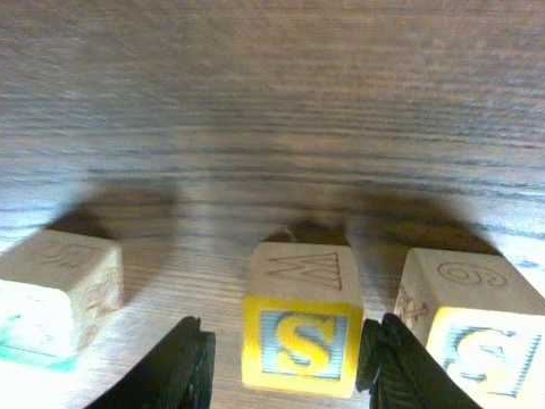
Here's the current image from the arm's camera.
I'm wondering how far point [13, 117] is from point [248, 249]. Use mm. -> I get 85 millimeters.
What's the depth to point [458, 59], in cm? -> It's 9.5 centimeters away.
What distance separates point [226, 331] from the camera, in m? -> Approximately 0.135 meters.
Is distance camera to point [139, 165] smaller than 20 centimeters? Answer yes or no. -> yes
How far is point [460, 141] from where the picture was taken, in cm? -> 10.2 centimeters.
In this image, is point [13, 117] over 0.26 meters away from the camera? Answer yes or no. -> no
